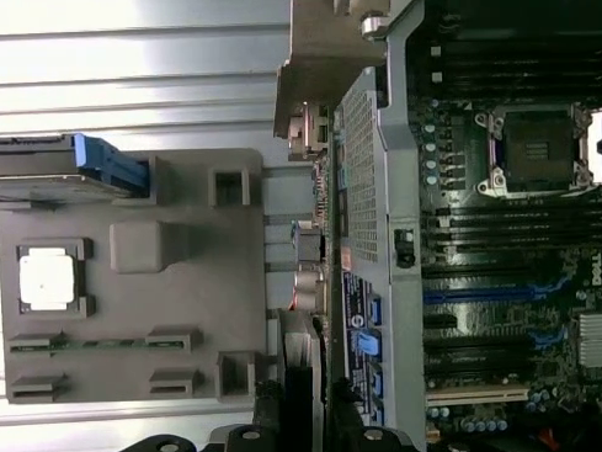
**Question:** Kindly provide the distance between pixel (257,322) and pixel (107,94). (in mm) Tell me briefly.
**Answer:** The distance is about 231 millimetres.

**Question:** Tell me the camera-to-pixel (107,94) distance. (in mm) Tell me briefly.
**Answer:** Somewhere near 406 millimetres.

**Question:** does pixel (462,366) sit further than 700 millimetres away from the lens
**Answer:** Nope.

